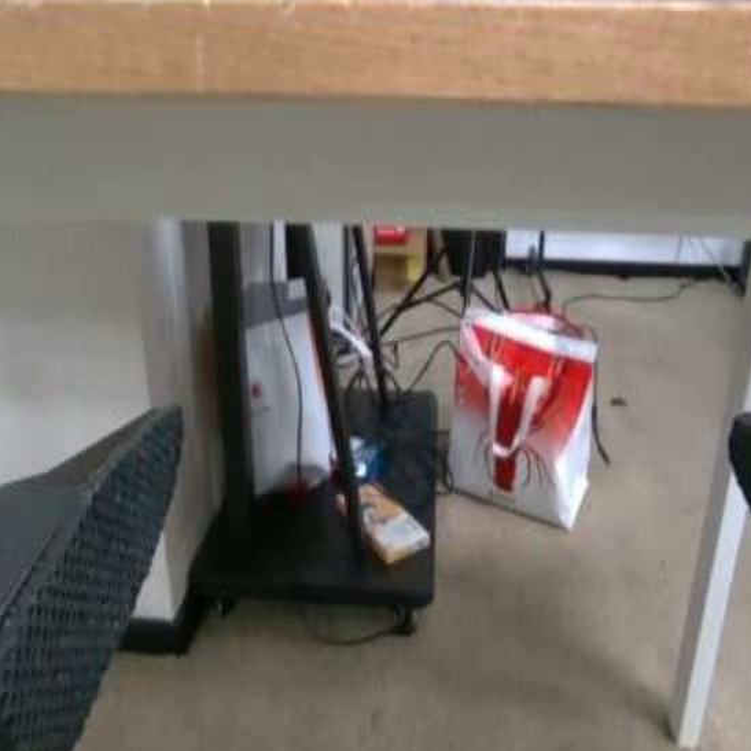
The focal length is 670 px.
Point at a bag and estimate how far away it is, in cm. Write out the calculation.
Pixel: (525, 383)
Edges: (454, 412), (590, 423)
Size in the image = √((590 − 454)² + (423 − 412)²) = 136 px
Actual size ≈ 28.0 cm
Distance from the camera = focal length × actual size ÷ size in the image = 670 × 28.0 ÷ 136 = 137.9 cm
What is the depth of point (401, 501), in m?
1.29
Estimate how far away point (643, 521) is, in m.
1.40
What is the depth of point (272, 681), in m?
1.04
